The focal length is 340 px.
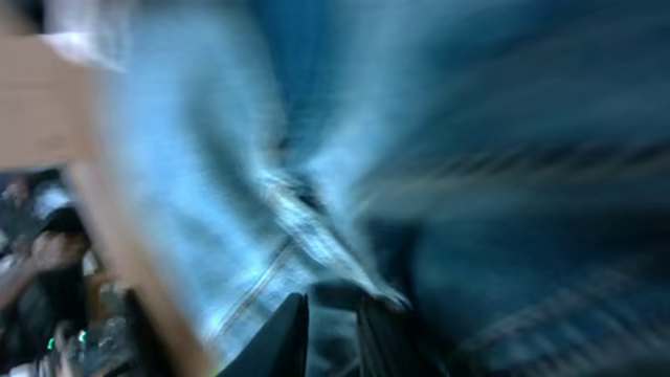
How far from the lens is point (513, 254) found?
3.29 inches

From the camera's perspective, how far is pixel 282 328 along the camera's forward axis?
7.1 centimetres

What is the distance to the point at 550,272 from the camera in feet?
0.259

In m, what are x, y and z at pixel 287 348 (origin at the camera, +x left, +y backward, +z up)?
(0.009, -0.069, -0.033)

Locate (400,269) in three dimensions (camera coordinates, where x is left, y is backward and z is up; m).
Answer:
(-0.021, -0.103, -0.025)

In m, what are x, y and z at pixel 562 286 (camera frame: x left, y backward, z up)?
(-0.054, -0.078, -0.023)

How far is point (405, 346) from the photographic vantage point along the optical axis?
0.207ft

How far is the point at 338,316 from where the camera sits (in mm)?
116

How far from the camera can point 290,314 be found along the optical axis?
77 millimetres

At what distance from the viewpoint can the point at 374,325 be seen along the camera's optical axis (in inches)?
2.92

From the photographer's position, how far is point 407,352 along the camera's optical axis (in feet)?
0.200

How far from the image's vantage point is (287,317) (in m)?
0.076
